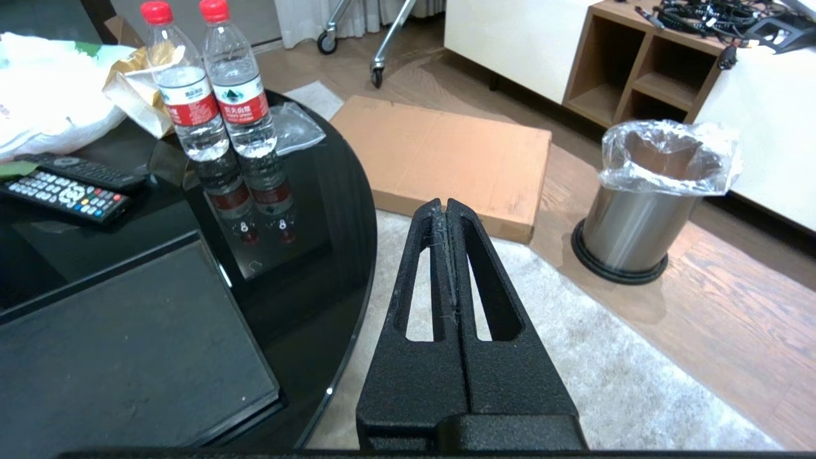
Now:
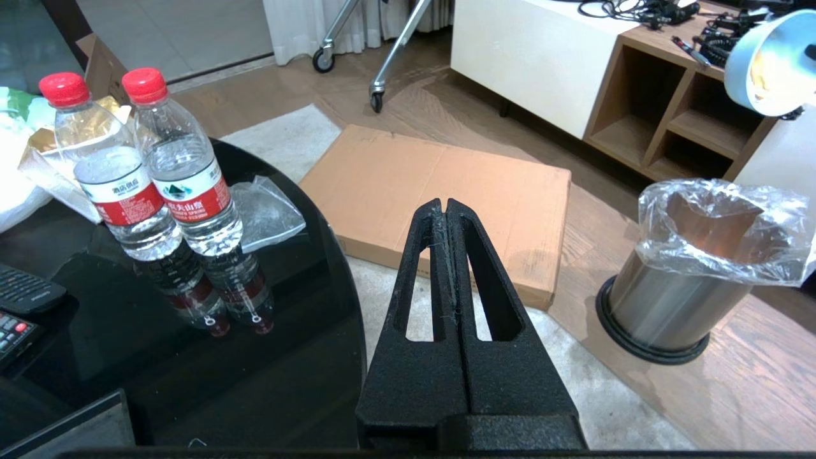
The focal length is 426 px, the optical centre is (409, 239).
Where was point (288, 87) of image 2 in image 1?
[295, 66]
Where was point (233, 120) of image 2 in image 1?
hidden
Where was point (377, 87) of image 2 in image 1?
[377, 62]
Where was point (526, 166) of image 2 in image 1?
[512, 128]
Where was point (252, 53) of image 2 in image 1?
[261, 38]
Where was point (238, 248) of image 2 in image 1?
[273, 153]
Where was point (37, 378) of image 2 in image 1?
[133, 230]
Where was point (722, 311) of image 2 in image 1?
[671, 230]
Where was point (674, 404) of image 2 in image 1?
[634, 314]
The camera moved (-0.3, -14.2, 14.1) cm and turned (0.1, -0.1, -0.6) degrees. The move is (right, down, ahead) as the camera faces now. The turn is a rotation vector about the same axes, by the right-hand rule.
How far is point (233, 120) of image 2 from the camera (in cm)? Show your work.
Same point in image 1: hidden, so can't triangulate
Depth by eye ≈ 159.5 cm
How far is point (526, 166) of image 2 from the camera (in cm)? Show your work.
Same point in image 1: (512, 128)
Lens distortion: small
Corrected for the turn = (512, 128) rotated by (-0.1, 0.1, 0.6) degrees = (514, 130)
Disparity in y = 130 - 166 = -36 px
Pixels from centre = 130 - 239 = -109 px
Depth = (focal length × move down - pixels from centre × move ahead) / disparity = (426 × (-14.2) - (-109) × 14.1) / (-36) = (-6049.2 - (-1536.9)) / (-36) = -4512.3 / (-36) = 125.3 cm
